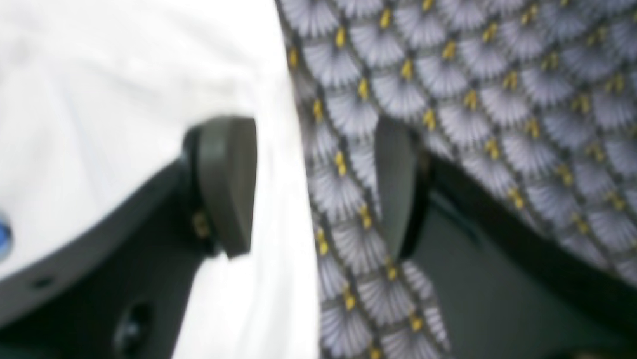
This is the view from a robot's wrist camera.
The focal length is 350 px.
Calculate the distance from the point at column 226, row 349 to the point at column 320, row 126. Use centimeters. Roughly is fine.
It's about 12 centimeters.
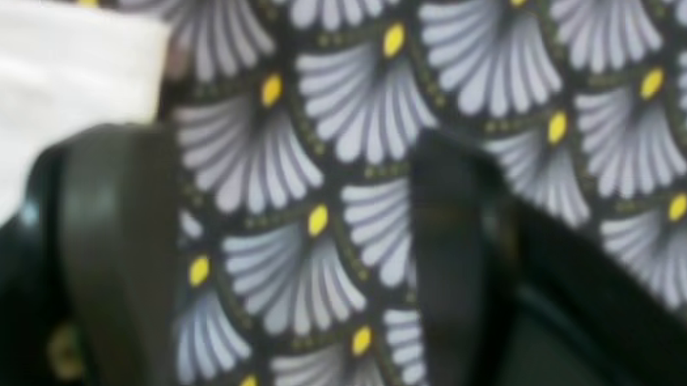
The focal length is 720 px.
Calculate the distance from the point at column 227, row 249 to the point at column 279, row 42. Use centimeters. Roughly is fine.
It's about 4 centimeters.
